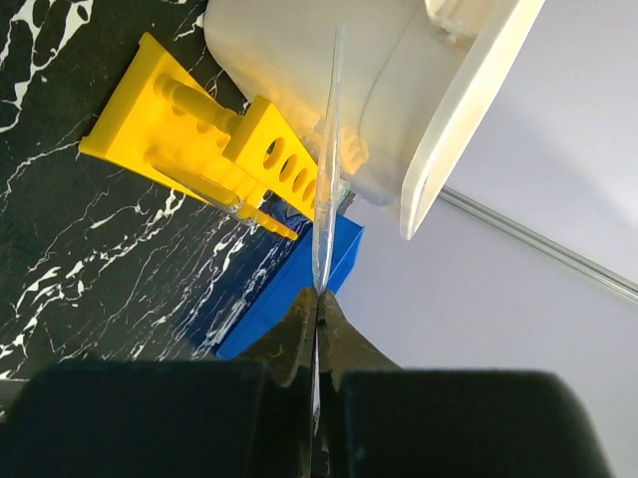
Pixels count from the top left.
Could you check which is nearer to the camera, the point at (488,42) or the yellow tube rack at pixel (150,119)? the point at (488,42)
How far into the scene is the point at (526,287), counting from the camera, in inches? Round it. approx. 36 inches
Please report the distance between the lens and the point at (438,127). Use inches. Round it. approx. 7 inches
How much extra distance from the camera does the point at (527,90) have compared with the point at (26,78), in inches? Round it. approx. 18 inches
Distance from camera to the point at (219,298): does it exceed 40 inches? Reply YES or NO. NO
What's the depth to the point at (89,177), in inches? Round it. approx. 10 inches
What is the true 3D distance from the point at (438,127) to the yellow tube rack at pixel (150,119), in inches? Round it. approx. 7 inches
